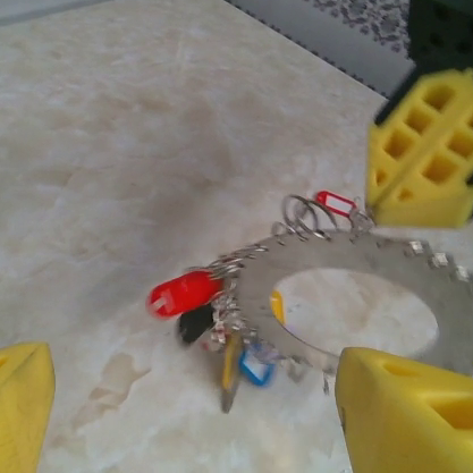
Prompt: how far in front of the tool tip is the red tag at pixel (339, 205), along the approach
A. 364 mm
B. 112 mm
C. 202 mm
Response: A

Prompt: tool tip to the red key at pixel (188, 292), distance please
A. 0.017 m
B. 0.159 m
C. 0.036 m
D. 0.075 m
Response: B

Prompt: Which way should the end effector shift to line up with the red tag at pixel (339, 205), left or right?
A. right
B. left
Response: A

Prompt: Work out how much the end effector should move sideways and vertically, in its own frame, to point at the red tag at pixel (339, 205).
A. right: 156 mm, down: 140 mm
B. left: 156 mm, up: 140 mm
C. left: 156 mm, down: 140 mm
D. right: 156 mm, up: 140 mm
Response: A

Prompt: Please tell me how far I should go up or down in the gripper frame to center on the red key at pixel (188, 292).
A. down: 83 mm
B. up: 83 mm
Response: A

